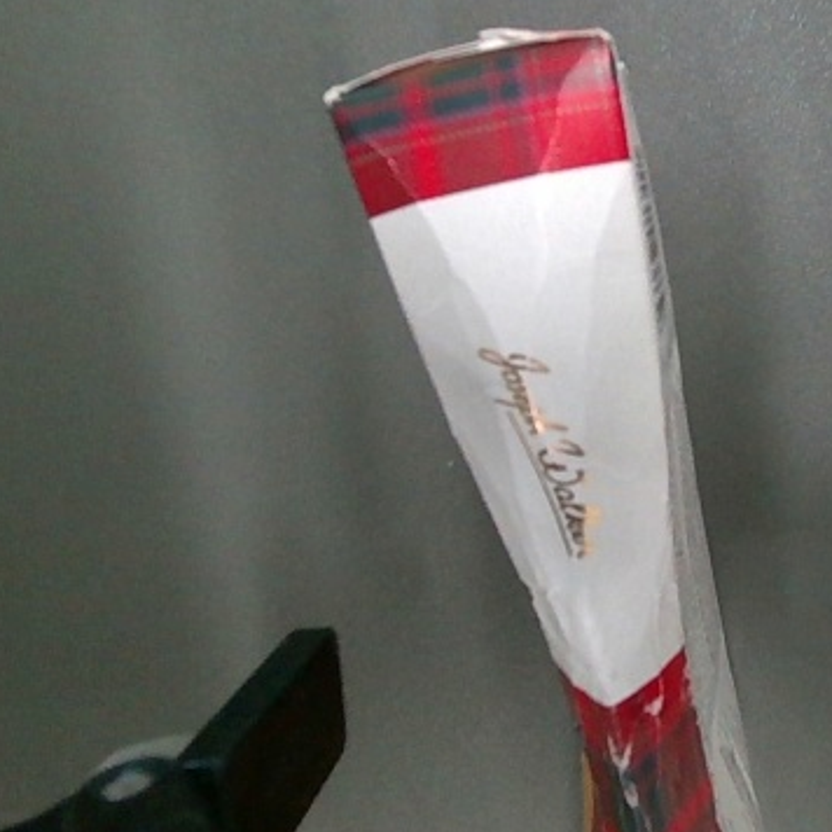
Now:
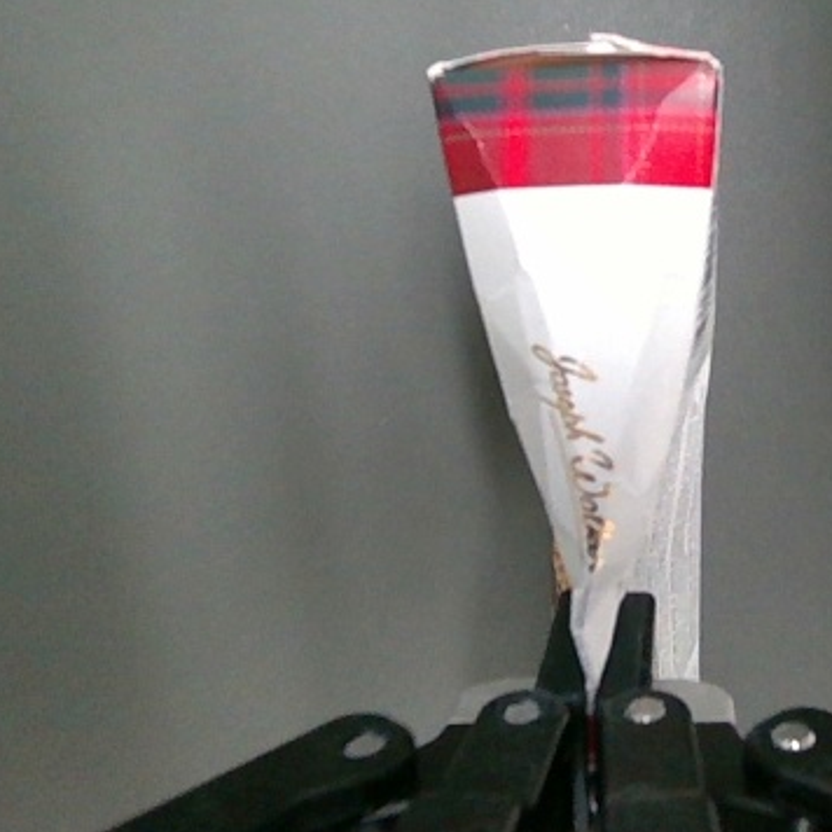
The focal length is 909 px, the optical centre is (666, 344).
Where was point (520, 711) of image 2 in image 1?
on the gripper
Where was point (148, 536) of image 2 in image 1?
[148, 605]
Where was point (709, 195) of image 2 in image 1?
moved
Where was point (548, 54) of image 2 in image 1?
moved
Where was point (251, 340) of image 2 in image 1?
[276, 342]
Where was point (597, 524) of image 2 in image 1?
moved
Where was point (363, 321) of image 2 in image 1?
hidden
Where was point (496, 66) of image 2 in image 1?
moved
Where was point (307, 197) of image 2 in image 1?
hidden
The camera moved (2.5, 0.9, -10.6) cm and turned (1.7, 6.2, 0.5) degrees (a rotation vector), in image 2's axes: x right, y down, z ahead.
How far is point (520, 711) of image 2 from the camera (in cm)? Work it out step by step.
In image 1: it moves with the camera, so can't triangulate
Estimated depth ≈ 11.6 cm
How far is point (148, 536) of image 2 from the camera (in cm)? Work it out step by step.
In image 1: (148, 605)
Lens distortion: small
Without the rotation = (148, 605) rotated by (-1.7, -6.2, -0.5) degrees = (5, 660)
Disparity in x = 5 - 148 = -143 px
Pixels from centre = 5 - 666 = -661 px
Depth = (focal length * move right - pixels from centre * move ahead) / disparity = (909 * 2.5 - (-661) * (-10.6)) / (-143) = (2272.5 - 7006.6) / (-143) = -4734.1 / (-143) = 33.1 cm
